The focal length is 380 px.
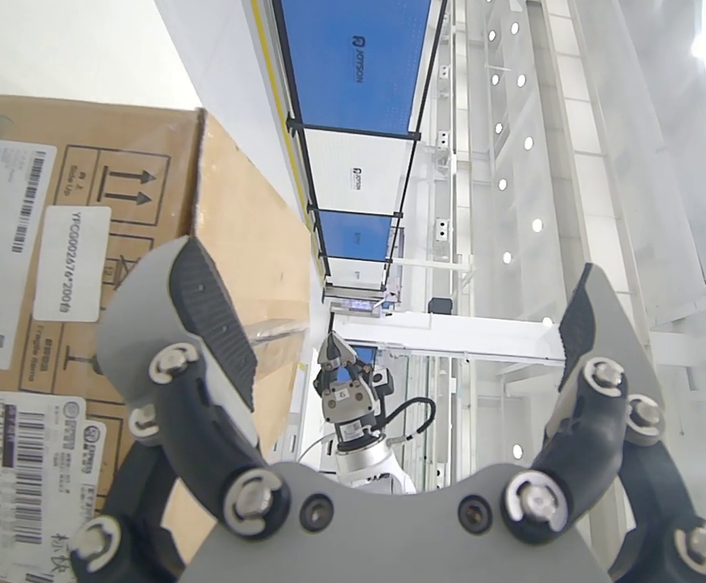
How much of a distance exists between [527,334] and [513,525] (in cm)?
594.1

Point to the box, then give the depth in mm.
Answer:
(230, 204), 214 mm

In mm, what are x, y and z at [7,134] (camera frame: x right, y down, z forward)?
(-161, -72, 175)

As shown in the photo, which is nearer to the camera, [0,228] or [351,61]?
[0,228]

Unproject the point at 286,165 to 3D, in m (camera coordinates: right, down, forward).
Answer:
(-0.585, -1.118, 3.300)

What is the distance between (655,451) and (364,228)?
14.164 feet

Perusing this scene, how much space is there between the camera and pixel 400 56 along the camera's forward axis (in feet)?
7.556

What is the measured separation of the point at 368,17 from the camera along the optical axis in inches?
82.48

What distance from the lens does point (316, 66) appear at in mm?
2488

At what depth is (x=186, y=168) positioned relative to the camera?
172mm

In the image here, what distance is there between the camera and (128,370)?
8.8 cm

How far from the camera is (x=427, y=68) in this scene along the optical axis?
2400 millimetres

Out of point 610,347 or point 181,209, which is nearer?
point 610,347

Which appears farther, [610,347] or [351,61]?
[351,61]

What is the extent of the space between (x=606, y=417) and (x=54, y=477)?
20.5cm

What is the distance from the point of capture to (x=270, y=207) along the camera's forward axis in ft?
0.961

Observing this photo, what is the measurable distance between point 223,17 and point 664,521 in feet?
7.650

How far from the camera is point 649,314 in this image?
4394 millimetres
